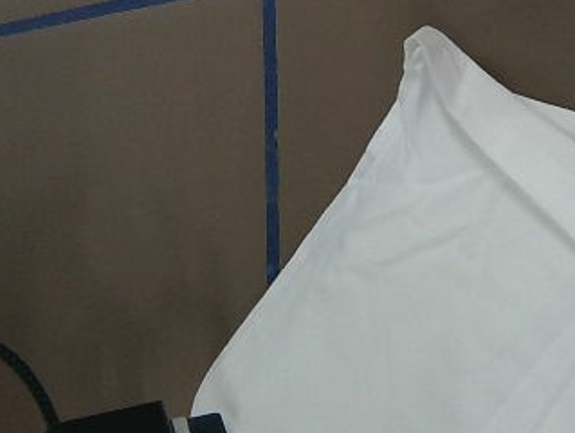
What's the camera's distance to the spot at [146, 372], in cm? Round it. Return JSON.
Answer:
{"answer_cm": 58}
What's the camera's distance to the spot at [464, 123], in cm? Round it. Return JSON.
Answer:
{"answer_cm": 44}
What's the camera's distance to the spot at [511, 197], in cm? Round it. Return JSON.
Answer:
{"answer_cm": 42}
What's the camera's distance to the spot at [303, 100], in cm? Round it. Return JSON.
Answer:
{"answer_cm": 50}
